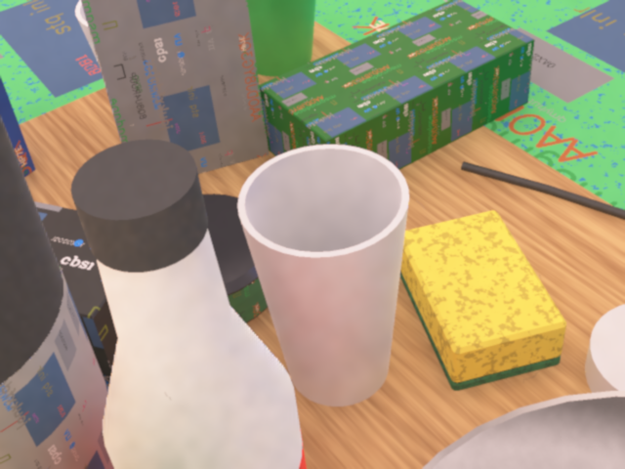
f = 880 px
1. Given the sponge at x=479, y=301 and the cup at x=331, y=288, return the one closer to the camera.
cup
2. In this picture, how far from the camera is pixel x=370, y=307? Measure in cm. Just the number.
38.4
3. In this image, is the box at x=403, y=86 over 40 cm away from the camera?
Yes.
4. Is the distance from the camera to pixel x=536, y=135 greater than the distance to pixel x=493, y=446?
Yes.
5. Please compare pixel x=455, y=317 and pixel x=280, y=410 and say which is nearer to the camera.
pixel x=280, y=410
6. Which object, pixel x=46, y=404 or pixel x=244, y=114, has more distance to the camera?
pixel x=244, y=114
